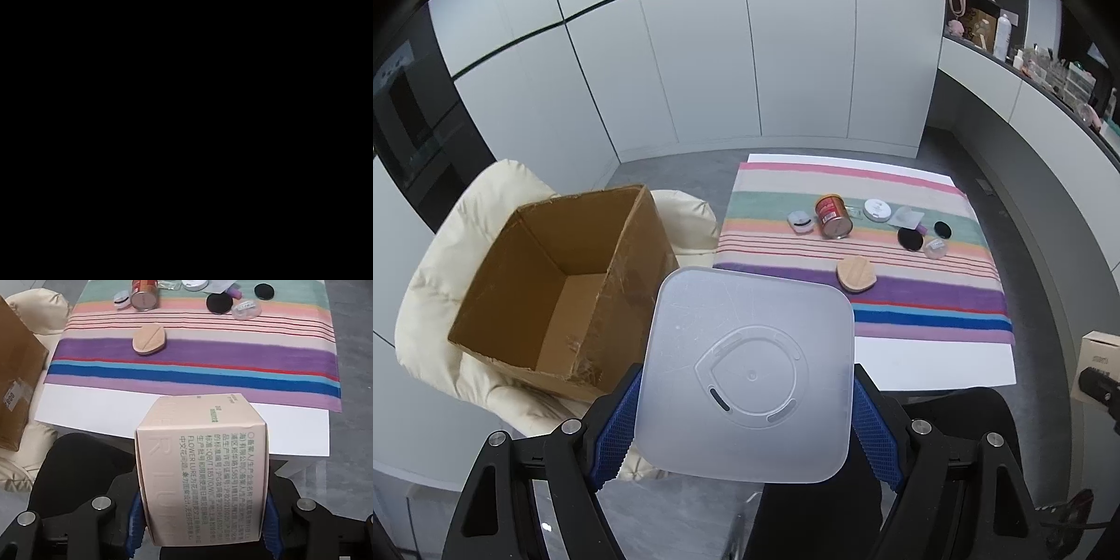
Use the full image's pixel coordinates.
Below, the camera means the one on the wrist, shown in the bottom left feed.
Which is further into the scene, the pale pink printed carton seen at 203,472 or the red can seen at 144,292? The red can.
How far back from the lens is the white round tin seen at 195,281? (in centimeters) 53.5 centimeters.
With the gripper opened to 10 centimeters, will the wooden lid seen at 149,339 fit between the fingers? Yes.
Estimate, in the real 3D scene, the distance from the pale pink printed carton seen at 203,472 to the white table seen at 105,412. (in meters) 0.404 meters.
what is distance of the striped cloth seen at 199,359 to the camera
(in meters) 0.464 meters.
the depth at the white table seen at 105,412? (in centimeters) 44.9 centimeters.
